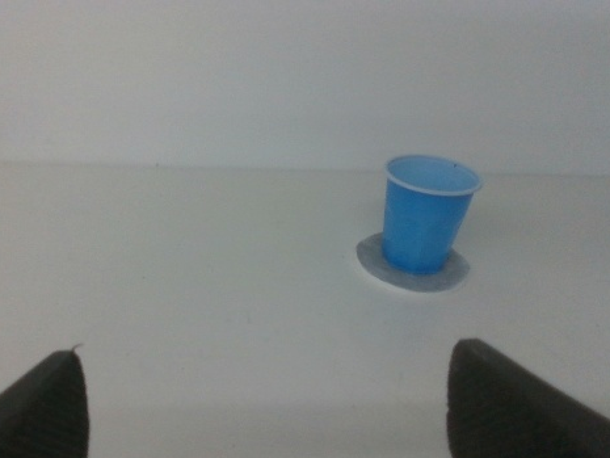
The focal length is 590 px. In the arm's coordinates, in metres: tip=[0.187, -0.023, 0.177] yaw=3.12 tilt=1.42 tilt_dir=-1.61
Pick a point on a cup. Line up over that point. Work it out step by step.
Cup: pixel (425, 214)
Where the gripper would land: below the picture
Gap right in the picture ~ 0.133 m
Gap up in the picture ~ 0.286 m
Picture right, in the arm's axes = (cos(yaw), sin(yaw)) = (cos(3.12), sin(3.12)) = (-1.000, 0.022)
Picture up, in the arm's axes = (-sin(yaw), cos(yaw)) = (-0.022, -1.000)
Move = gap right * picture right + gap up * picture up = 0.133 * (-1.000, 0.022) + 0.286 * (-0.022, -1.000) = (-0.139, -0.283) m
New position = tip + move = (0.187, -0.023) + (-0.139, -0.283) = (0.048, -0.306) m
Distance to move = sqrt((-0.139)**2 + (-0.283)**2) = 0.315 m
Lined up before the move (within 0.02 m)? 0.315 >= 0.02, so no
